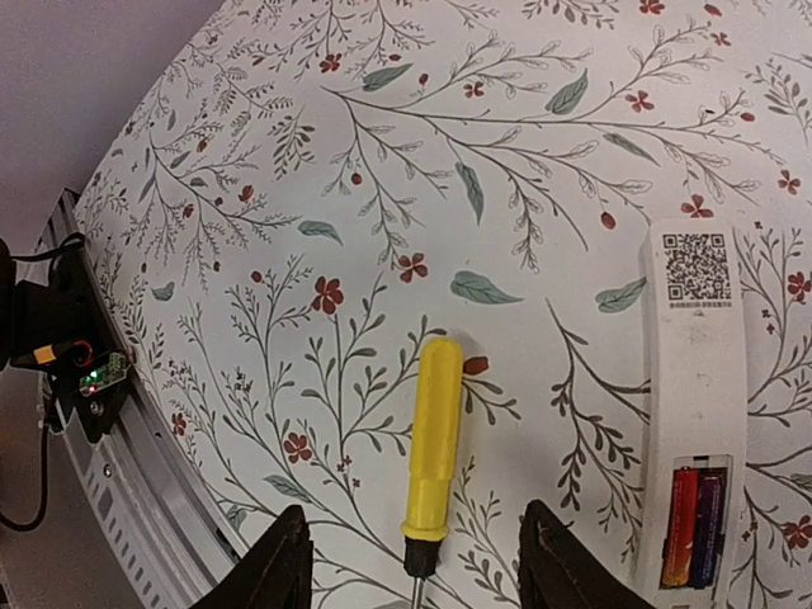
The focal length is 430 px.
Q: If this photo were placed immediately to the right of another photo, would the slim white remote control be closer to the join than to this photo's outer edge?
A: No.
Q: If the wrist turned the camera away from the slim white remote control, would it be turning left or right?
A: Left.
